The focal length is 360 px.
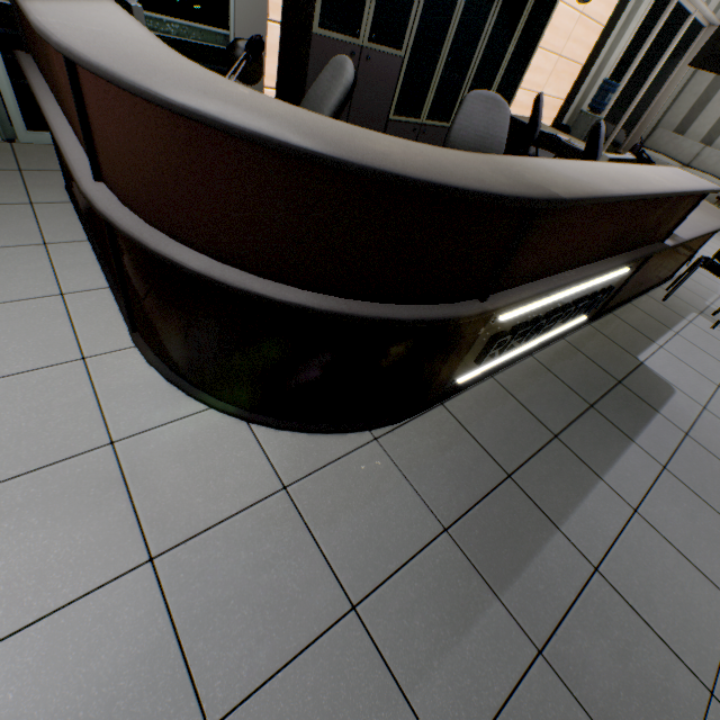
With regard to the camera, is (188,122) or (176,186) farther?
(176,186)

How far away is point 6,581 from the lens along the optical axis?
1.08 meters

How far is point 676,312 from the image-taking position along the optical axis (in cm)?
389

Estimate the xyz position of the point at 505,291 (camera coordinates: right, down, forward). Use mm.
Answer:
(607, -283, 1499)

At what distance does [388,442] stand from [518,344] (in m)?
1.10

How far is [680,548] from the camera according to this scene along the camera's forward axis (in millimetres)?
1783

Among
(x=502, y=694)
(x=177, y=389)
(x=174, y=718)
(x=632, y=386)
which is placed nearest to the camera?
(x=174, y=718)

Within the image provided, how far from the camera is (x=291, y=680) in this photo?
109cm

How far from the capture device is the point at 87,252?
217 centimetres

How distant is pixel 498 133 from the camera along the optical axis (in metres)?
2.97

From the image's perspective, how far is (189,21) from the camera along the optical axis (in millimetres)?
2955

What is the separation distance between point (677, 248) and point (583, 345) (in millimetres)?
1567

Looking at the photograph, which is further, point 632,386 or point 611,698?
point 632,386

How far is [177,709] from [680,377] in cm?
377

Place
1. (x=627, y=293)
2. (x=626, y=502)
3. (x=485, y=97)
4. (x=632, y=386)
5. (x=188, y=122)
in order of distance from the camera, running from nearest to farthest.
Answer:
(x=188, y=122), (x=626, y=502), (x=632, y=386), (x=485, y=97), (x=627, y=293)

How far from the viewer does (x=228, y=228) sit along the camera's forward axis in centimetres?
105

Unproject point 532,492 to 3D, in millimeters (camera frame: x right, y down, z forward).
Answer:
(859, 658, 1791)

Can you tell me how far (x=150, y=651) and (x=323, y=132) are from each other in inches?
60.5

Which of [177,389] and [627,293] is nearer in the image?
[177,389]

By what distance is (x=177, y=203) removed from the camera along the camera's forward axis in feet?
3.48

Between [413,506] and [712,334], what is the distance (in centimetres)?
412

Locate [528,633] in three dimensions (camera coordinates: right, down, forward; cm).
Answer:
(63, 102, 134)

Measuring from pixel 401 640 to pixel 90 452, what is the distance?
1335 millimetres
